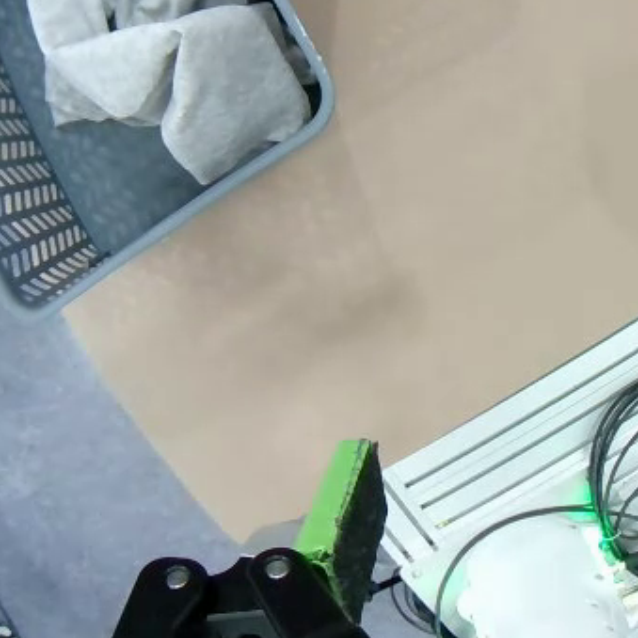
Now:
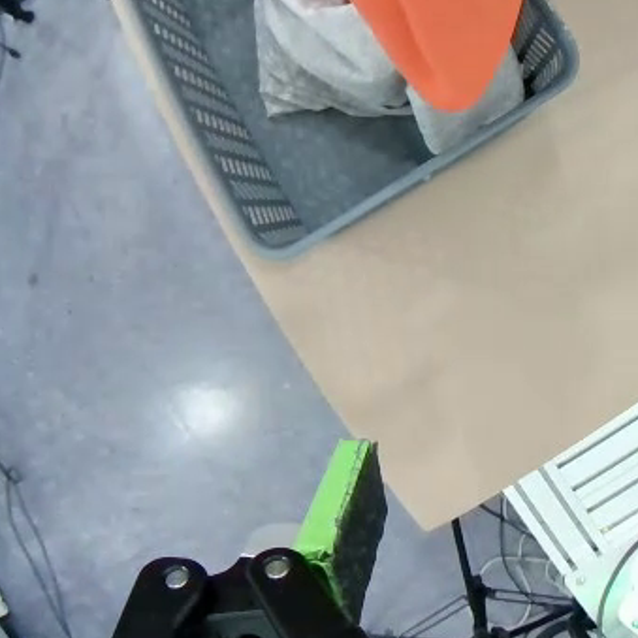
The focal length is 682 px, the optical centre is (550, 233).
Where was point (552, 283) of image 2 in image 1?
[349, 309]
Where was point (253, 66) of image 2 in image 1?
[41, 71]
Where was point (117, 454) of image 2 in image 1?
[10, 392]
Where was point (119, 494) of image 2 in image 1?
[14, 431]
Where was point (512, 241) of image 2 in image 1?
[305, 264]
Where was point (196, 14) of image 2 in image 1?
out of view
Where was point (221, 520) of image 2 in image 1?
[110, 456]
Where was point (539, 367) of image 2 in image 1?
[337, 396]
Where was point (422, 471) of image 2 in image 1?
[228, 490]
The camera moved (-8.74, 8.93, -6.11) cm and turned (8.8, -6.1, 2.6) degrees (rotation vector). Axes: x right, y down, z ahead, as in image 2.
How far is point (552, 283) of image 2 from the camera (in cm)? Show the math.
In image 1: (349, 309)
Lens distortion: too large to triangulate
Depth: about 51.2 cm
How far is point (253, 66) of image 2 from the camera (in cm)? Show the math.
In image 1: (41, 71)
Lens distortion: too large to triangulate
Depth: about 47.8 cm
